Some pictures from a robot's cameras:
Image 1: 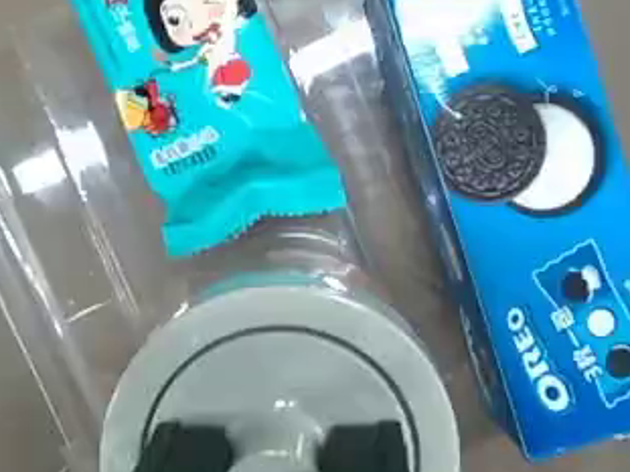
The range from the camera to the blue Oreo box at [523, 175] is 0.259 m.
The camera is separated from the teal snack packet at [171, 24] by 0.211 m.
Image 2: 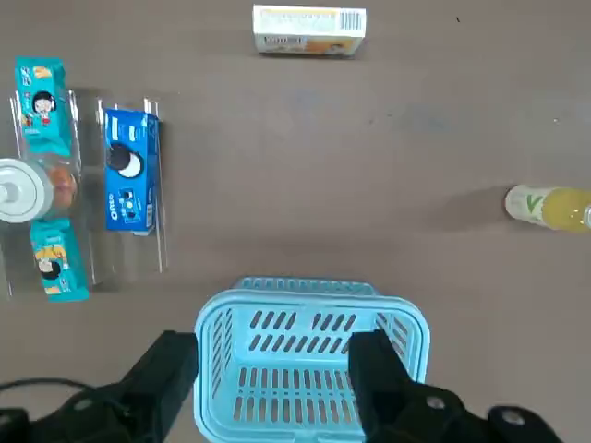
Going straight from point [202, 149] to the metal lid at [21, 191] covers 0.261 m.
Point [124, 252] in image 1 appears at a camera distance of 0.339 m.
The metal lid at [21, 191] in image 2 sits 0.433 m from the camera.
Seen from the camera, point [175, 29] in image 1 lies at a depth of 0.211 m.
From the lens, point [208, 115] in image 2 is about 0.595 m away.
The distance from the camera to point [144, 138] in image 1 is 0.214 m.
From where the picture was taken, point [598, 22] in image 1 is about 0.341 m away.
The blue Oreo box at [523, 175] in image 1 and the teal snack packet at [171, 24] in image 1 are 0.124 m apart.
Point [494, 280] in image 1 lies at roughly 0.262 m from the camera.
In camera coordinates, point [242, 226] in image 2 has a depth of 0.631 m.
